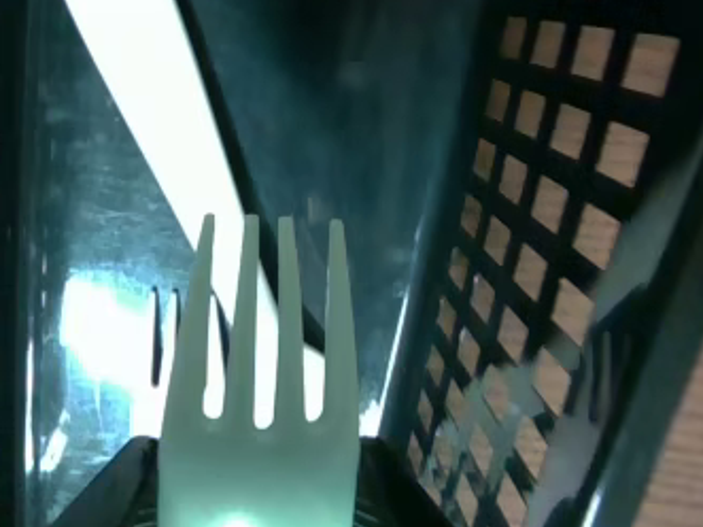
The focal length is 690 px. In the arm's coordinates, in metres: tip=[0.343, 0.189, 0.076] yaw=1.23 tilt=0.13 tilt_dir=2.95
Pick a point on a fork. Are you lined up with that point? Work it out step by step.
Fork: at (253, 483)
Going straight down, the gripper lands at: (249, 490)
Error right in the image: about 0.001 m
Error up in the image: about 0.006 m
Image right, in the arm's axes = (cos(yaw), sin(yaw)) = (cos(1.23), sin(1.23)) = (0.334, 0.942)
Image up, in the arm's axes = (-sin(yaw), cos(yaw)) = (-0.942, 0.334)
Move = error right * image right + error up * image up = 0.001 * (0.334, 0.942) + 0.006 * (-0.942, 0.334) = (-0.005, 0.003) m
New position = tip + move = (0.343, 0.189) + (-0.005, 0.003) = (0.338, 0.192) m
Distance to move = sqrt((-0.005)^2 + 0.003^2) = 0.006 m
Lined up (within 0.02 m)? 0.006 < 0.02, so yes
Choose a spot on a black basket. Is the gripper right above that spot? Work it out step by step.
Black basket: at (515, 35)
Going straight down, the gripper lands at: (249, 490)
Error right in the image: about 0.052 m
Error up in the image: about 0.060 m
Image right, in the arm's axes = (cos(yaw), sin(yaw)) = (cos(1.23), sin(1.23)) = (0.334, 0.942)
Image up, in the arm's axes = (-sin(yaw), cos(yaw)) = (-0.942, 0.334)
Move = error right * image right + error up * image up = 0.052 * (0.334, 0.942) + 0.060 * (-0.942, 0.334) = (-0.039, 0.069) m
New position = tip + move = (0.343, 0.189) + (-0.039, 0.069) = (0.304, 0.258) m
Distance to move = sqrt((-0.039)^2 + 0.069^2) = 0.079 m
Lined up (within 0.02 m)? 0.079 >= 0.02, so no
